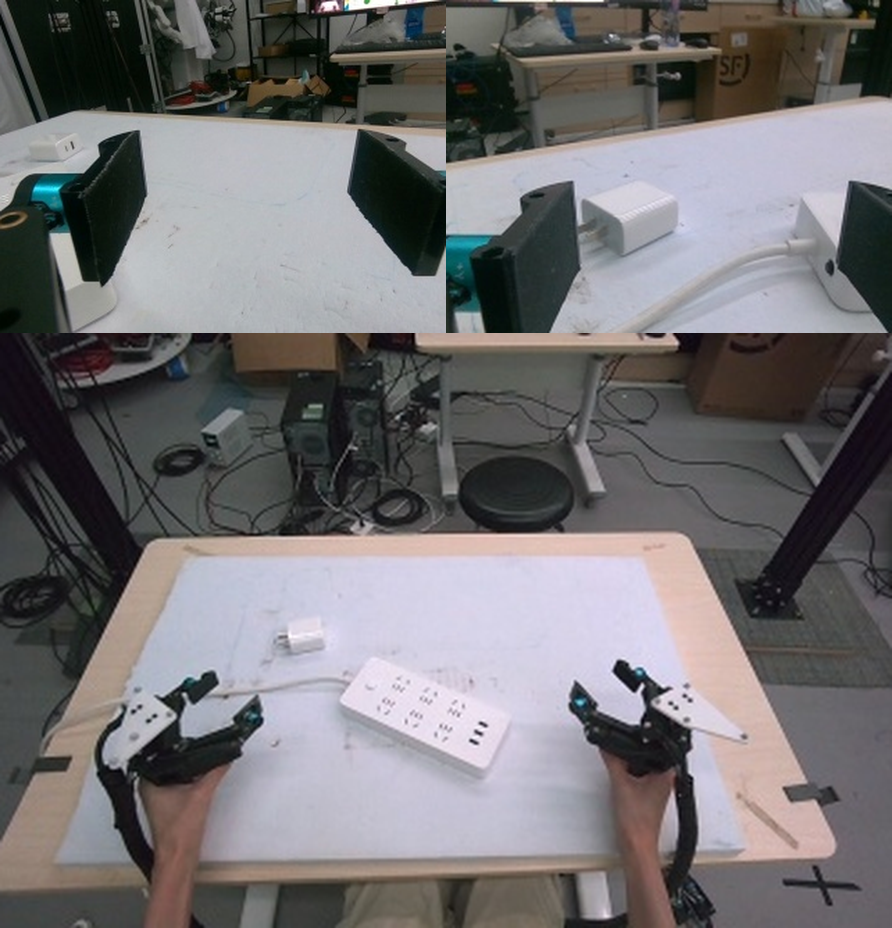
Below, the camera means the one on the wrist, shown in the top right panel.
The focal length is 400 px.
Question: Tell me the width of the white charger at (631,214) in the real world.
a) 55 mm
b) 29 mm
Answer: a)

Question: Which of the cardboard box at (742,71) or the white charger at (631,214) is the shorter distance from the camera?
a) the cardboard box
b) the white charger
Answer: b)

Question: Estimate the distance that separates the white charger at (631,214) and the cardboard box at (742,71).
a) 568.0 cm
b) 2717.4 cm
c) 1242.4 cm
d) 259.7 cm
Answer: d)

